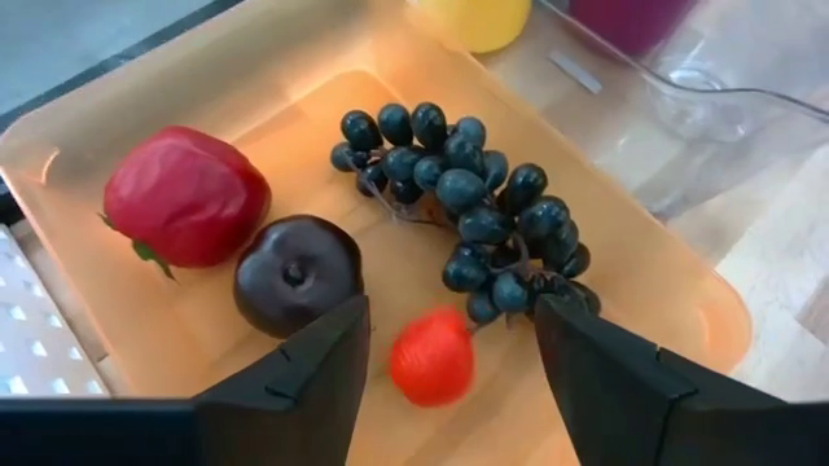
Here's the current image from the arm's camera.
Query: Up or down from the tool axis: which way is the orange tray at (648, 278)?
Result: down
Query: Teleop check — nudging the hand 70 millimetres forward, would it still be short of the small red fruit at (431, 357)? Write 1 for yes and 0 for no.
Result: 0
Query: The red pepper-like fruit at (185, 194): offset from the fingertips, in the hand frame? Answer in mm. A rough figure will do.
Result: left 106; up 13; forward 71
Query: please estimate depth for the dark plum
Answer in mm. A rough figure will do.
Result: 168
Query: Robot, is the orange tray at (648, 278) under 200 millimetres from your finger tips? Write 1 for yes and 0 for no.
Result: 1
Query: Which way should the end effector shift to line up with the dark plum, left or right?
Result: left
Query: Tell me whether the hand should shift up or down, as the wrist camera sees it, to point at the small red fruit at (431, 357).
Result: down
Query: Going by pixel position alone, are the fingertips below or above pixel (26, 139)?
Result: below
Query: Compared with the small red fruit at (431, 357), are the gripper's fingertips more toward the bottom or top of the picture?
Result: top
